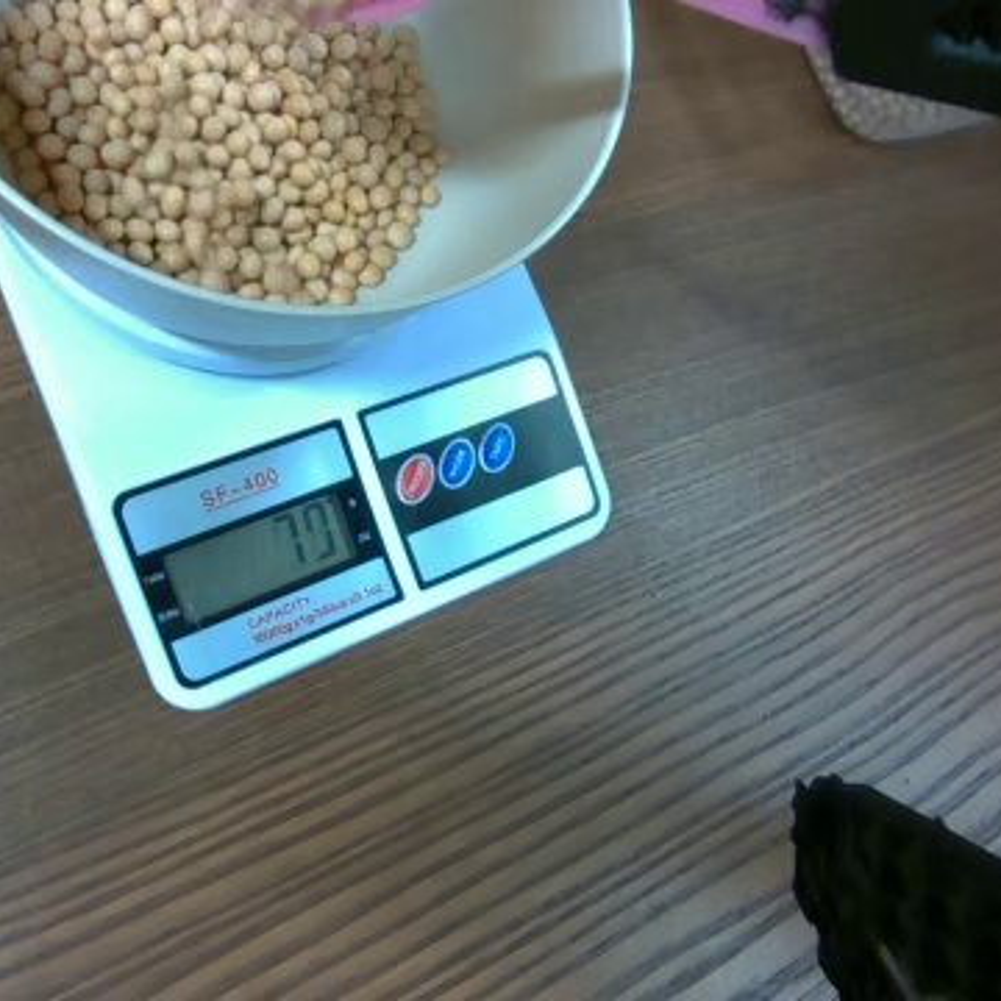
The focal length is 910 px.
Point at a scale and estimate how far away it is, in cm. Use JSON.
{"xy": [326, 485], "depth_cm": 25.8}
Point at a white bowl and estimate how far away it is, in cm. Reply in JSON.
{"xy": [524, 57], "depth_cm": 24.4}
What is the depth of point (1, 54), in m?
0.217
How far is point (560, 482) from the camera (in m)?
0.285
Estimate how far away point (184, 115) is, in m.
0.220
